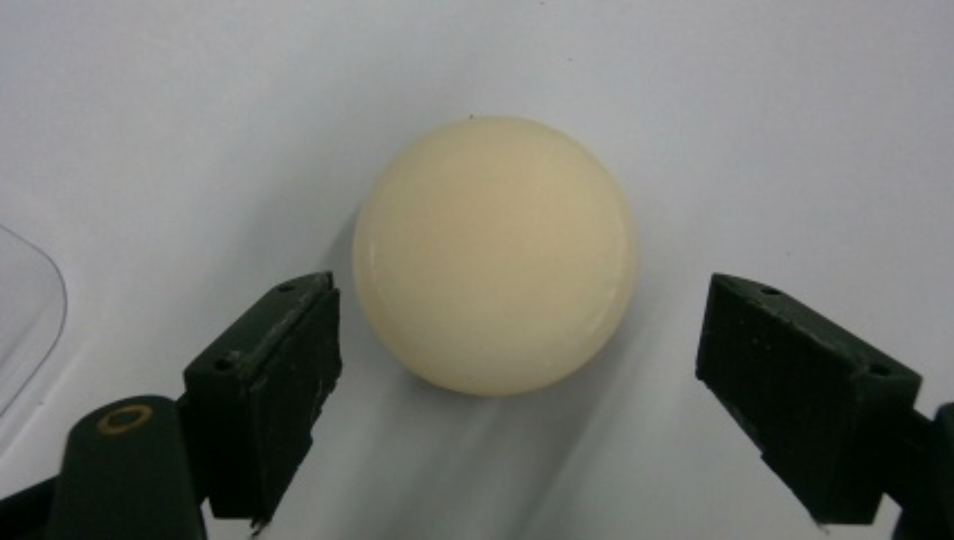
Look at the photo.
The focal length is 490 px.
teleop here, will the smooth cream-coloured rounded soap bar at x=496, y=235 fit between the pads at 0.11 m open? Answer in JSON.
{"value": true}
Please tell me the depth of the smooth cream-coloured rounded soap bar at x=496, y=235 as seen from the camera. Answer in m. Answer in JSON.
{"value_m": 0.111}
